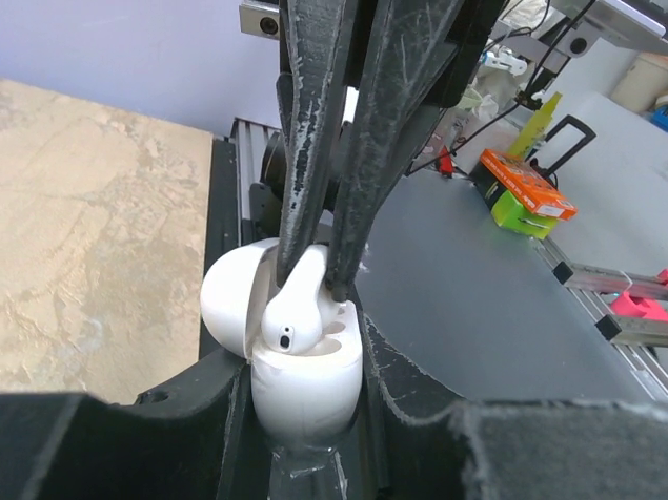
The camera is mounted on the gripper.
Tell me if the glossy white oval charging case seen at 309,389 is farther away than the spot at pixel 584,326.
no
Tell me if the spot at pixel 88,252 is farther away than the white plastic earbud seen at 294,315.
yes
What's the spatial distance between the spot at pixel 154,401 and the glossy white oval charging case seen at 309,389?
around 2.7 centimeters
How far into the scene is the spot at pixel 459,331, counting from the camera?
around 46.7 centimeters
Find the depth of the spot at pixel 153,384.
around 30.0 centimeters
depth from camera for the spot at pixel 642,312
around 64.5 centimeters
